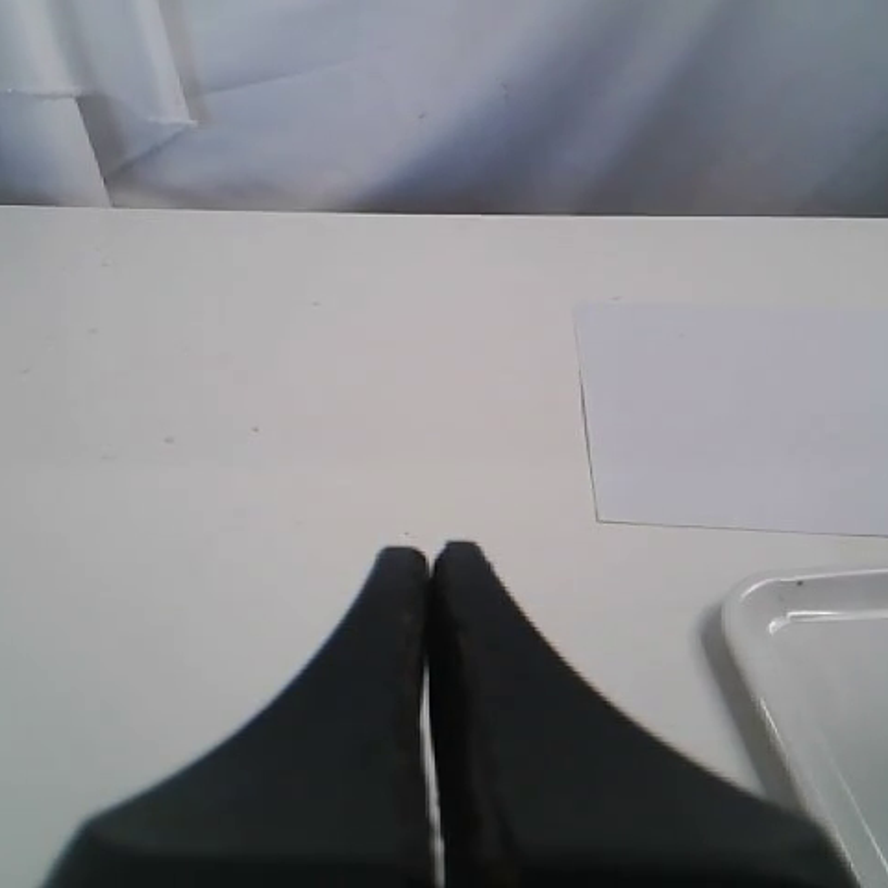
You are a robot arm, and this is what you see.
| the paper at column 814, row 420 side-to-side offset from the jaws (centimeters) | right by 20.6 |
| fingertip advance needed to reach the paper at column 814, row 420 (centimeters) | 35.2 |
